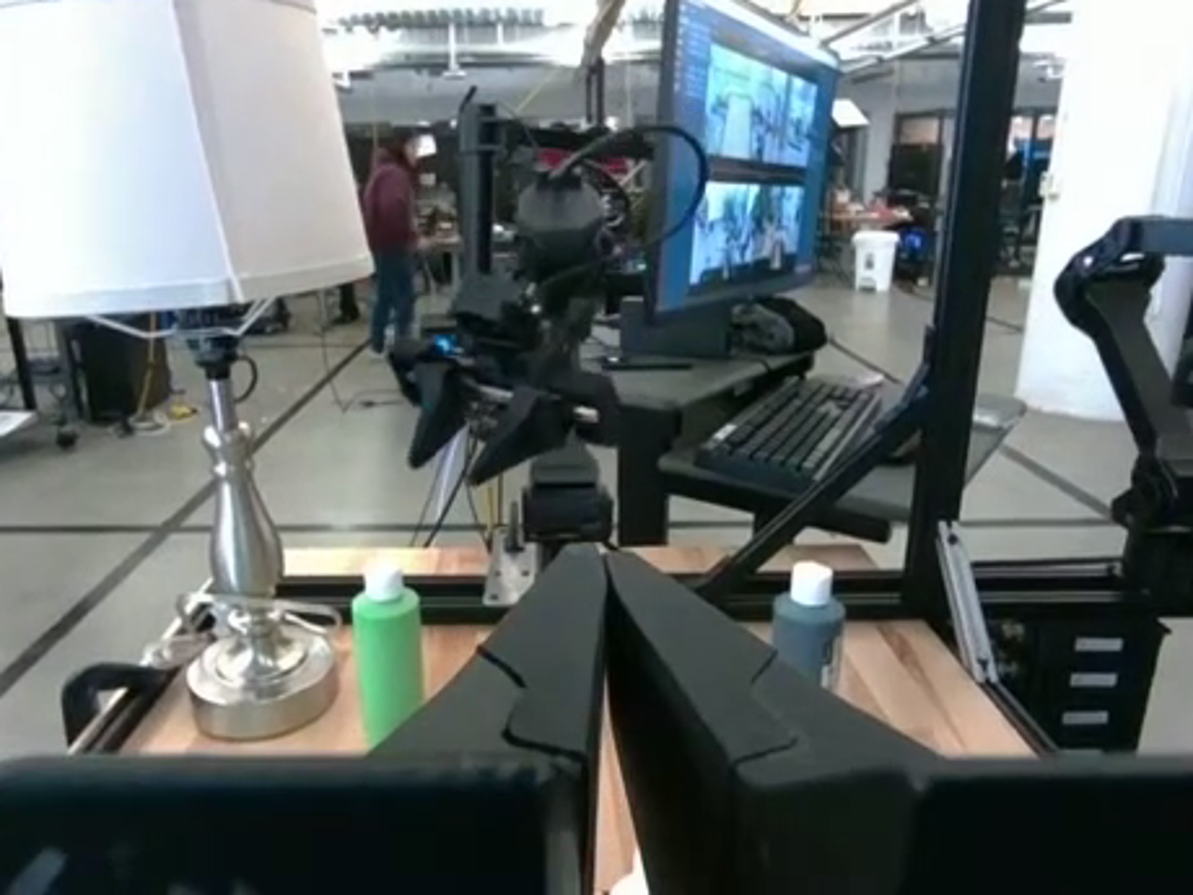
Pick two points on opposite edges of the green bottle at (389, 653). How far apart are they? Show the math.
True size ≈ 4.3 cm
Edges: (357, 655), (422, 652)
Size in the image = √((422 - 357)² + (655 - 652)²) = 65 px
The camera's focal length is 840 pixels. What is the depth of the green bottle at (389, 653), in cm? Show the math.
Depth = focal length × true size / size in the image = 840 × 4.3 / 65 = 55.6 cm
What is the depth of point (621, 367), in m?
1.213
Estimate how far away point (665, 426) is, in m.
1.068
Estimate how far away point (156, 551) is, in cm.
250.8
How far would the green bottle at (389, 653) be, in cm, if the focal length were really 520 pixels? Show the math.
Depth = focal length × true size / size in the image = 520 × 4.3 / 65 = 34.4 cm
